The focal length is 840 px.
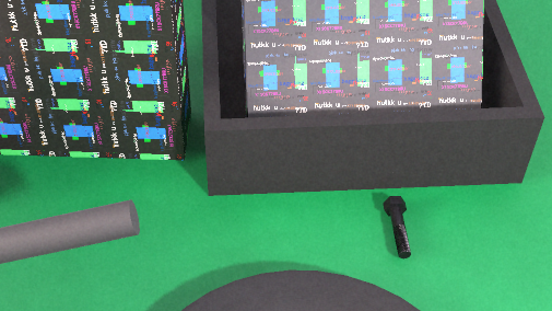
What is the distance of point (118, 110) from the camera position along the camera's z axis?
26.73 inches

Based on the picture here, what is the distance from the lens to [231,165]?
670 millimetres

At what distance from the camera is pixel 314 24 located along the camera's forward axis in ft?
2.24

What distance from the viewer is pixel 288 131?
0.65 metres

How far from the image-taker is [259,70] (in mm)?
685

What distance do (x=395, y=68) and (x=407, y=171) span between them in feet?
0.28

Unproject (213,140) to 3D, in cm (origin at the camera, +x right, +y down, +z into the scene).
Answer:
(-4.8, -1.1, 64.8)

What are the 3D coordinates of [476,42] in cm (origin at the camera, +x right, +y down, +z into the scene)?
(16.1, -9.1, 69.3)

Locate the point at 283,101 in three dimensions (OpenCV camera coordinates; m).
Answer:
(0.006, -0.044, 0.691)

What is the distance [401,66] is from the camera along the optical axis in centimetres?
69.2

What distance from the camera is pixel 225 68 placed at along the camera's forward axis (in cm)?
80.1

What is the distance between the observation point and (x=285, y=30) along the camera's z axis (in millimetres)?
681

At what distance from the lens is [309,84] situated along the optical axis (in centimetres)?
69.0
